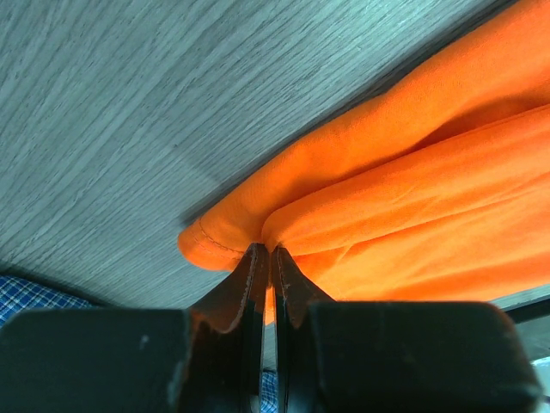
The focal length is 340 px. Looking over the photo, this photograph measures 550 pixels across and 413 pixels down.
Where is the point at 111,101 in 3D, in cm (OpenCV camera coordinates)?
(-5.6, -3.6, 11.4)

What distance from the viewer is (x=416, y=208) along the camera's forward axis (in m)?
0.143

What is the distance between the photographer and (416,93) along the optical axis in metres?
0.109

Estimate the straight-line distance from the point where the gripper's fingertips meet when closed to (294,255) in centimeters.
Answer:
1.6

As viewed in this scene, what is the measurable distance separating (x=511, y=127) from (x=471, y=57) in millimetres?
35

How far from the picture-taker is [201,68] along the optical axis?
4.20 inches

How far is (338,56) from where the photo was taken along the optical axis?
0.106m

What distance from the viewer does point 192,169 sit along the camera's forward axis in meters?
0.138

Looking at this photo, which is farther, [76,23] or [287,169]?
[287,169]

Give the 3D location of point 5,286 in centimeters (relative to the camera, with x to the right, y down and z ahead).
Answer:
(-13.9, 4.0, 17.1)

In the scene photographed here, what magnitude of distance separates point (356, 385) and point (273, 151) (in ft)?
0.363

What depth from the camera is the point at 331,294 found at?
0.690ft

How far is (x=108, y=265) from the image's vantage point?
185 millimetres

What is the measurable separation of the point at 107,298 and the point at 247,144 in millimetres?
150

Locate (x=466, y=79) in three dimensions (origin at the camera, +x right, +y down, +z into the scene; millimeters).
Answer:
(59, -40, 104)

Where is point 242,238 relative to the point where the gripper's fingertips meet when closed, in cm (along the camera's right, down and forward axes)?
(-1.2, -0.4, 0.9)

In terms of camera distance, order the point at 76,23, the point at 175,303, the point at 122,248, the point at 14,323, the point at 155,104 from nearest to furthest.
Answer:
the point at 14,323
the point at 76,23
the point at 155,104
the point at 122,248
the point at 175,303

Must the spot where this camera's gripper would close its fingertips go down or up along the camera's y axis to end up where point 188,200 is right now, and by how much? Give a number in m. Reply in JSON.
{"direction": "up", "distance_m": 0.022}

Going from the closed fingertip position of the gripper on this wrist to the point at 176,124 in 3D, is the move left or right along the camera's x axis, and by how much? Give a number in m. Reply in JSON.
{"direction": "left", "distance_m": 0.032}

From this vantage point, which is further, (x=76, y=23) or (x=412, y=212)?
(x=412, y=212)

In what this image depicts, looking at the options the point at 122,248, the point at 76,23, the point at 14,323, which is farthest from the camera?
the point at 122,248

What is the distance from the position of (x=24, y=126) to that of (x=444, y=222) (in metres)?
0.180

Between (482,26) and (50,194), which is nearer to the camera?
(482,26)

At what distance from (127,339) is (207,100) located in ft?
0.320

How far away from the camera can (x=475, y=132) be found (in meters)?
0.123

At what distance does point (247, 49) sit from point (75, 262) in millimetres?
150

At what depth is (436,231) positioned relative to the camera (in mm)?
167
